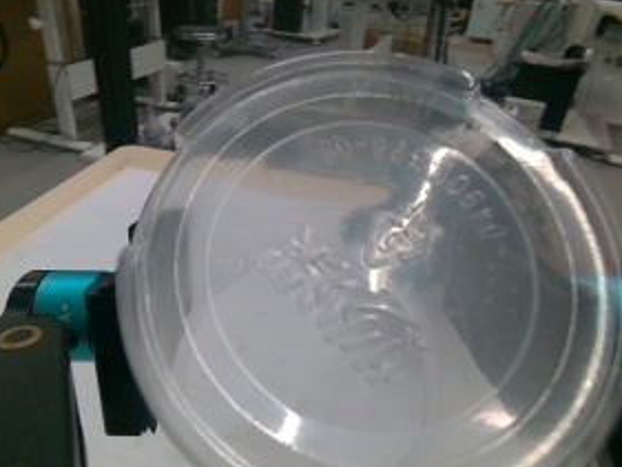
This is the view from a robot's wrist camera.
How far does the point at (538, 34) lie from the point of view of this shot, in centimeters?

280.4 cm

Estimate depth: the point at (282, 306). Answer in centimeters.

7.1 cm

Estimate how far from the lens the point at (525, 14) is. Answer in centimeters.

278.2 cm

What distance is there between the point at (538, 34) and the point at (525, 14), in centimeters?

13.5 cm

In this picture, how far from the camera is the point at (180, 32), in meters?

2.777 m

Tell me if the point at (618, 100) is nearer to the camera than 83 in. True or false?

false

